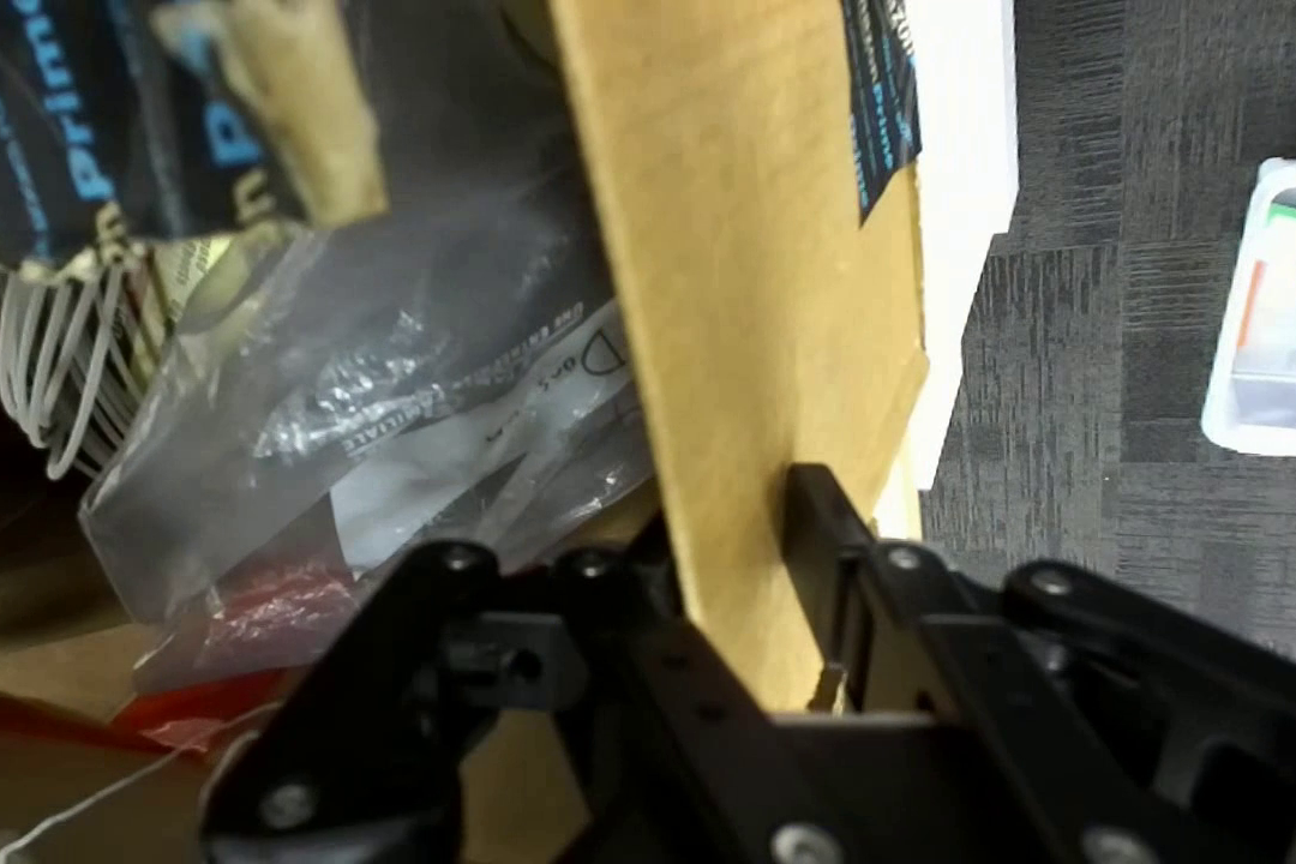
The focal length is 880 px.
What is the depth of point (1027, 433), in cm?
132.4
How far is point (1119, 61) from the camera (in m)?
1.052
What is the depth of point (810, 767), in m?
0.083
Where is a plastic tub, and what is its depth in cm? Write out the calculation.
Pixel: (1281, 420)
Edges: (1276, 159), (1276, 456)
Size in the image = 456 - 159 = 297 px
Real size ~ 35.7 cm
Distance = focal length * real size / size in the image = 880 * 35.7 / 297 = 105.8 cm
